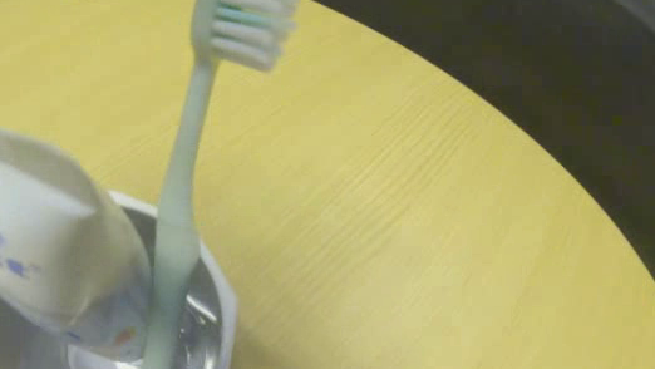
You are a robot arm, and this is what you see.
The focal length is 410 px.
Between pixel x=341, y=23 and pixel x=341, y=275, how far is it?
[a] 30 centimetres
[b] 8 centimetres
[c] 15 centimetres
a
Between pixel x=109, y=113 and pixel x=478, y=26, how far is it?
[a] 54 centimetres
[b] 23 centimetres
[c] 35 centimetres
c
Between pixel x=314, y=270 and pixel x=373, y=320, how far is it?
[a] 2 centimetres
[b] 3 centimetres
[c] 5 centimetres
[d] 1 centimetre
c
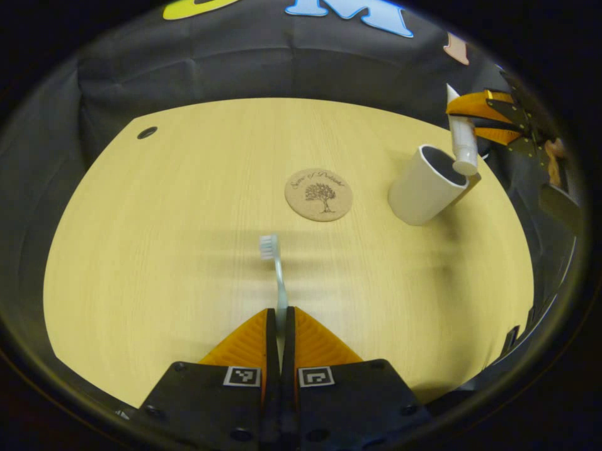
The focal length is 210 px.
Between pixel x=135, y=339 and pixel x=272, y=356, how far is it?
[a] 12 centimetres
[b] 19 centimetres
b
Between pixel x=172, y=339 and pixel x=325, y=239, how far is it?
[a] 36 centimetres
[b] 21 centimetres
b
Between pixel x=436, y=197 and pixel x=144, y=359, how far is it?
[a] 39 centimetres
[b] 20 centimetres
a
